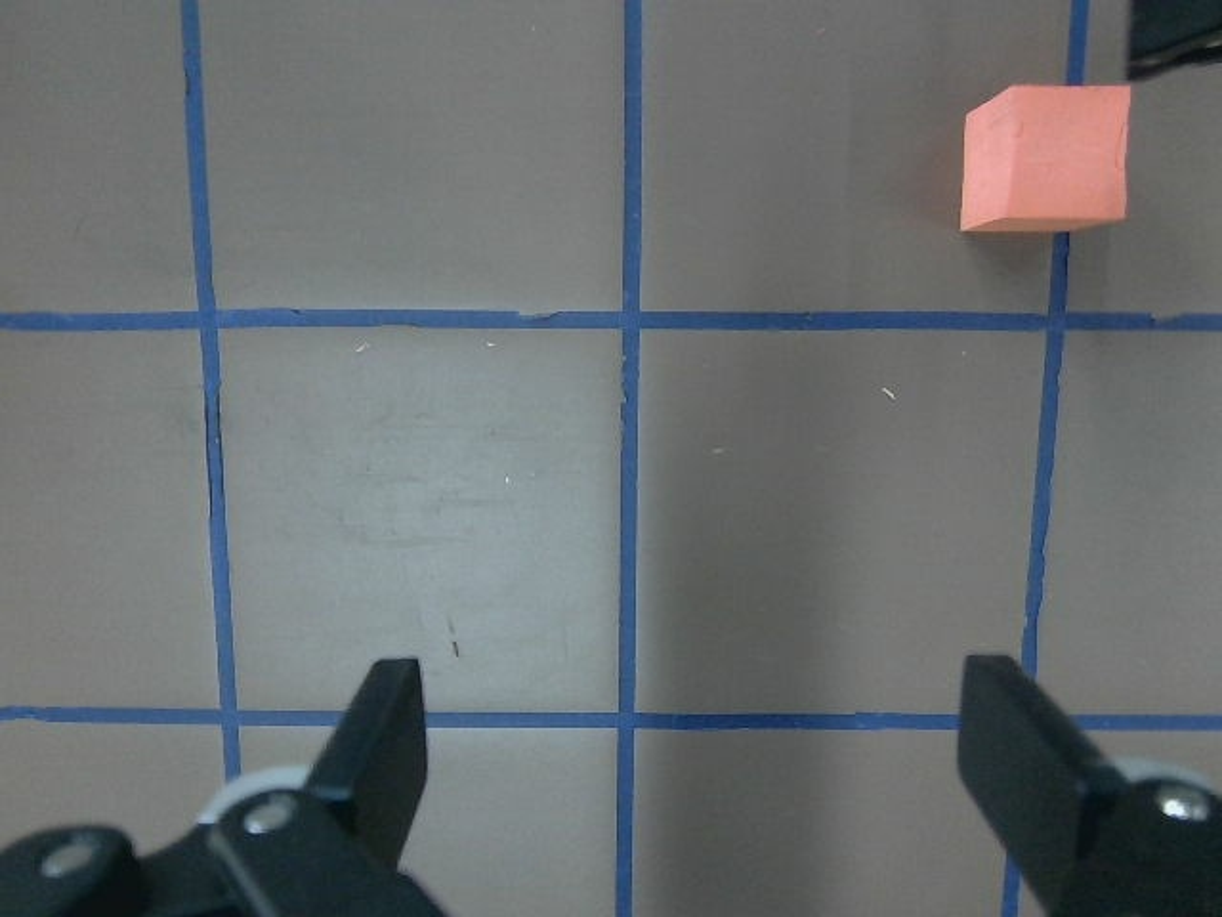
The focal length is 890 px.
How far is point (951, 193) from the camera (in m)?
0.495
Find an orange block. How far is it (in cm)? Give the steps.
Location: (1041, 161)
Edges: (963, 158), (1127, 158)
Size in the image = 1127 - 963 = 164 px
Physical size ~ 8.1 cm
Depth = focal length * physical size / size in the image = 890 * 8.1 / 164 = 44.0 cm
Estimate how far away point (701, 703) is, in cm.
53.9
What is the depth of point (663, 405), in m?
0.512
